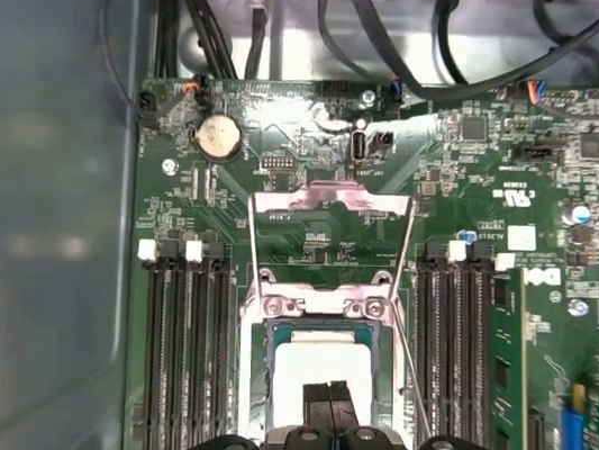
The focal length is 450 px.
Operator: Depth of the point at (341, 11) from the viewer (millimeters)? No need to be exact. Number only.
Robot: 234
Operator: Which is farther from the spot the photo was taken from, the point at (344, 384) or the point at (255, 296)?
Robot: point at (255, 296)
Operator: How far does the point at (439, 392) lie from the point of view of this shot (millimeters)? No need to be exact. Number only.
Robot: 203
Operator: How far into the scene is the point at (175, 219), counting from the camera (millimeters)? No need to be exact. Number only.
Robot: 212
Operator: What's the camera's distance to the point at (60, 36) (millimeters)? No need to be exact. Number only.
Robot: 148
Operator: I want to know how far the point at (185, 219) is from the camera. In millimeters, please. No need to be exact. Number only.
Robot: 212
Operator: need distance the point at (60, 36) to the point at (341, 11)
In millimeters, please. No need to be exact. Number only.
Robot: 142
